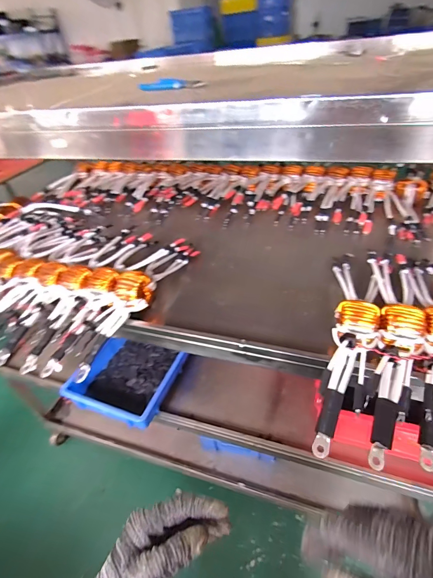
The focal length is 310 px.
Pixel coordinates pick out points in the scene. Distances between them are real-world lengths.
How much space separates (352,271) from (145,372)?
2.292 ft

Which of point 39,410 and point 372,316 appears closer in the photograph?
point 372,316

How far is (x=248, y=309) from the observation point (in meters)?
0.73

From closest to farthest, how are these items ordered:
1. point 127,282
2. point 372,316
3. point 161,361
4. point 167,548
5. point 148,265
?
point 167,548, point 372,316, point 127,282, point 148,265, point 161,361

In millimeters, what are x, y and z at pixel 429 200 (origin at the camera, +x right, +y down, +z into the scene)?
(625, -260, 916)

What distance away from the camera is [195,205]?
1.02 meters

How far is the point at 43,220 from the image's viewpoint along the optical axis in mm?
999

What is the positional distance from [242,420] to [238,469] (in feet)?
1.24

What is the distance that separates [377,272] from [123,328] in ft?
1.81

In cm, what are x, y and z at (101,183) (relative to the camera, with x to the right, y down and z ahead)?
(-43.9, -40.1, 119.0)

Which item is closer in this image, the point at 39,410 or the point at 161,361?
the point at 161,361

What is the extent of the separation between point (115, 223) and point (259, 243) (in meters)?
0.52

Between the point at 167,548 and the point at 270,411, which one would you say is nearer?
the point at 167,548

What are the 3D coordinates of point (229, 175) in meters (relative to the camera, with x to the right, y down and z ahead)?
(0.044, -0.400, 1.097)

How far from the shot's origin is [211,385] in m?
0.97

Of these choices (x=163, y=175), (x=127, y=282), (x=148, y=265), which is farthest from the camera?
(x=163, y=175)

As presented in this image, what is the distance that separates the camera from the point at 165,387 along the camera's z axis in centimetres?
92.2

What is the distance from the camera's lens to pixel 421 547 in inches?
8.54

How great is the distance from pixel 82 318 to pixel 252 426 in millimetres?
568

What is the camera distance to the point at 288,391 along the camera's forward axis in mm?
950

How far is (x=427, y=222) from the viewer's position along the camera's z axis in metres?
0.84

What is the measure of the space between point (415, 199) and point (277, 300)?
1.923 ft

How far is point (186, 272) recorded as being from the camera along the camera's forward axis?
85.9 centimetres
